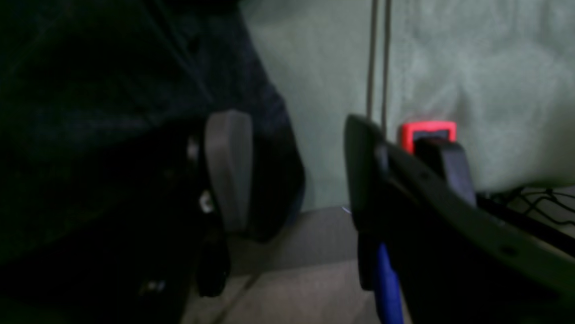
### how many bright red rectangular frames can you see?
Just one.

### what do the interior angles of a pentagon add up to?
The interior angles of a pentagon add up to 540 degrees.

### Report the depth value at the point at 426,133. Roughly is fine. Answer in a sentence.
That's 15 centimetres.

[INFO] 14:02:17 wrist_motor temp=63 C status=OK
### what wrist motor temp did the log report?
The log reported a wrist motor temperature of 63 C.

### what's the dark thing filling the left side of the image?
It looks like a piece of dark, crumpled fabric, maybe a garment.

### I wonder if the spot at pixel 399,86 is further away from the camera than the spot at pixel 374,146. (yes/no)
yes

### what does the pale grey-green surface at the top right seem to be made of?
It looks like fabric, with a seam running down it.

